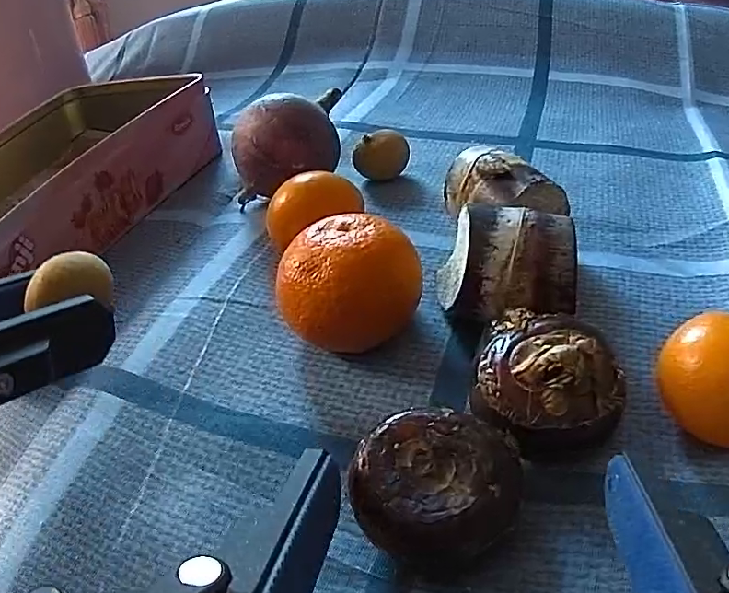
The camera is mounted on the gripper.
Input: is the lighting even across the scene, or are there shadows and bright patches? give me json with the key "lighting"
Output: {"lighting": "uneven, with shadows and bright patches"}
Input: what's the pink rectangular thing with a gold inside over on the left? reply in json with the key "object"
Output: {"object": "open tin box"}
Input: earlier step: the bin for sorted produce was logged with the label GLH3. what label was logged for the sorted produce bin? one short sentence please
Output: the sorted produce bin was labelled GLH3.
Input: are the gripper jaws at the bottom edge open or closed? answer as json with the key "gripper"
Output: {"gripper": "open"}
Input: Tell me the distance between the camera and the point at <208, 50>.
Output: I'd say 46.4 centimeters.
